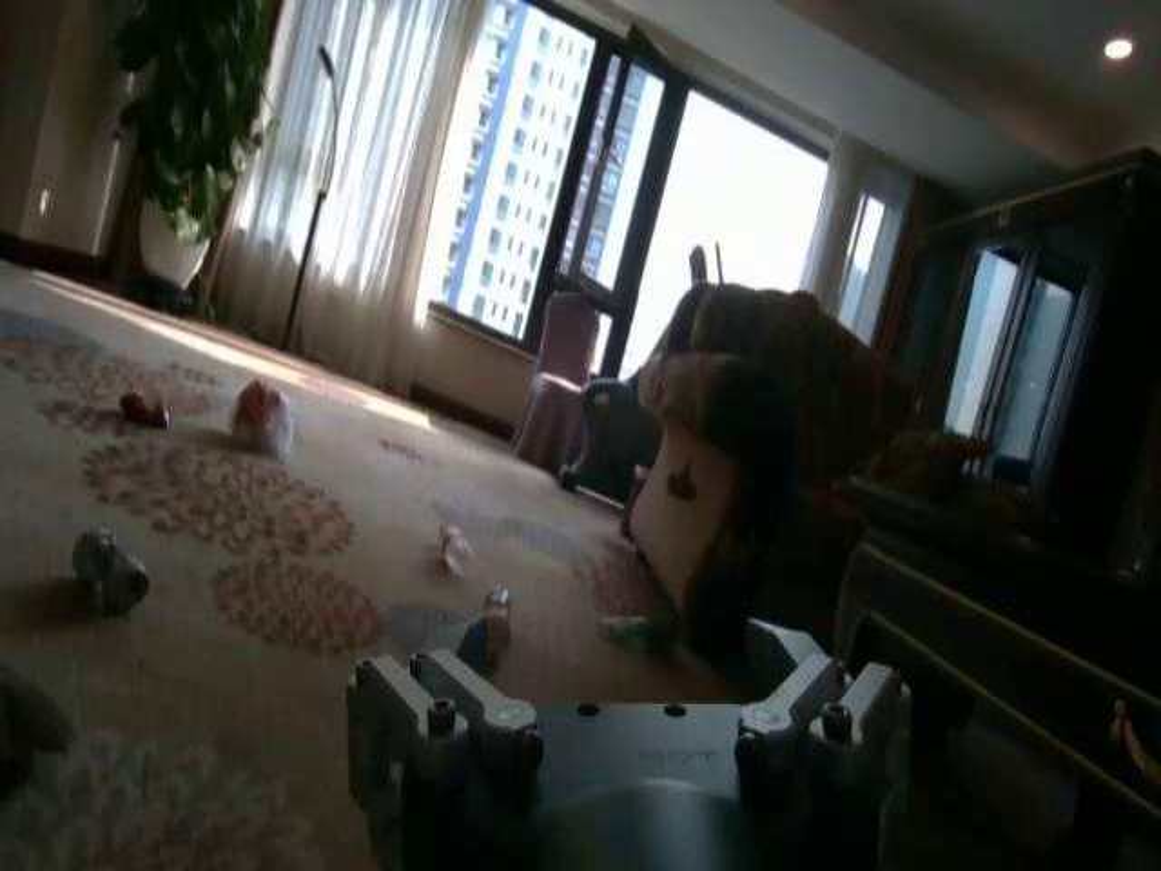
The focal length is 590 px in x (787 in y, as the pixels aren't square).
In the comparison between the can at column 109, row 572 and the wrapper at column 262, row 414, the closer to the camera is the can.
